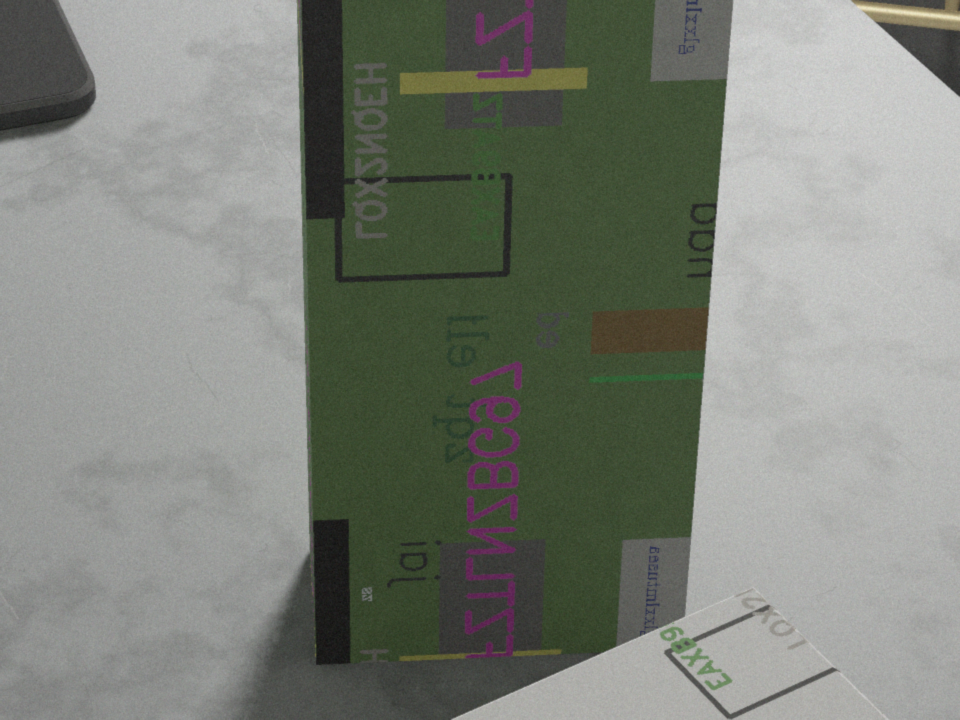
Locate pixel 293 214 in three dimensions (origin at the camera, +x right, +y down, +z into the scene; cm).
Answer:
(-5.0, -3.9, 83.3)

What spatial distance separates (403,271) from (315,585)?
0.087 meters

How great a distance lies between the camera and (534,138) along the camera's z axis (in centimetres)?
61.3

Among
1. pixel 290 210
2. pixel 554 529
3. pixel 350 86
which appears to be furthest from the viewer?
pixel 290 210

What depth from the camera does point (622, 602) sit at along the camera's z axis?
2.274 ft

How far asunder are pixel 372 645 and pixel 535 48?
0.160 metres

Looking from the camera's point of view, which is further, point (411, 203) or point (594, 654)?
point (594, 654)

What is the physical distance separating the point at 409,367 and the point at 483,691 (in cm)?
8.7

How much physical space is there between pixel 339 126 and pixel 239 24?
30.6 cm

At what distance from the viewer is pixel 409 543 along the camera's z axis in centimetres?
67.7

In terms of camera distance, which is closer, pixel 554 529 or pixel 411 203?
pixel 411 203

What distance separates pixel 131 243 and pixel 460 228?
215mm

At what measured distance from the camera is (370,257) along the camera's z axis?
62.8 cm

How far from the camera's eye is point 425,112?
1.993 ft

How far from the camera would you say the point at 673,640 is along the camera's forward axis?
1.322ft

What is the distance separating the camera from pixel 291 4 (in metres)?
0.915

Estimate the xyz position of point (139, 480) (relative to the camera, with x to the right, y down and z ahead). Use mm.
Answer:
(-82, 29, 747)

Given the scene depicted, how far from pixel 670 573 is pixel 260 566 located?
0.326 ft

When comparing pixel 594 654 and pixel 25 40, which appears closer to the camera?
pixel 594 654

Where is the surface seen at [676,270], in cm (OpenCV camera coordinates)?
(4.0, -1.8, 63.7)

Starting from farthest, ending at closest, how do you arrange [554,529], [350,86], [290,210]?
1. [290,210]
2. [554,529]
3. [350,86]

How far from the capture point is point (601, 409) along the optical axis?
0.658 metres

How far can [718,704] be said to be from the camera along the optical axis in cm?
39.4
